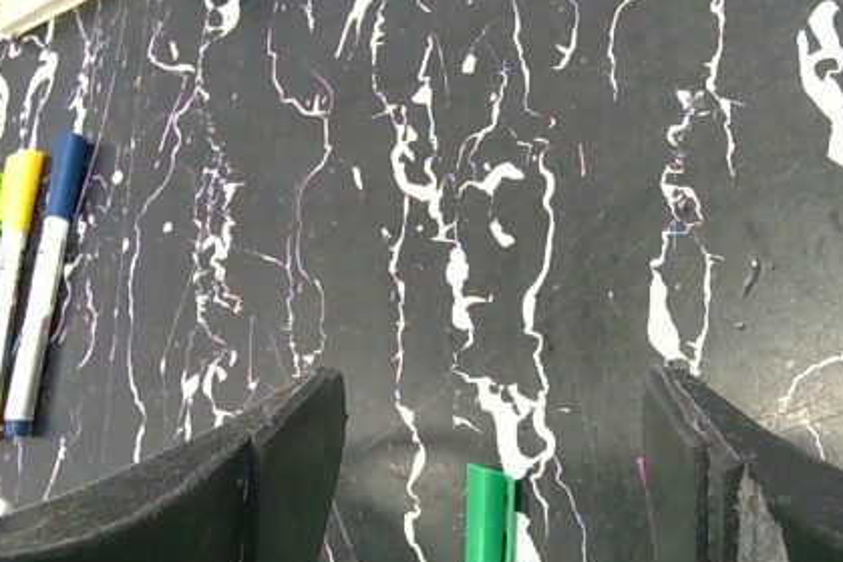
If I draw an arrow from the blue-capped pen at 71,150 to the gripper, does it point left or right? right
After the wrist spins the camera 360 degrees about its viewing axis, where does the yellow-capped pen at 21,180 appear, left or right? left
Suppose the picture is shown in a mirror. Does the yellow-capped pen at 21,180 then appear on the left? no
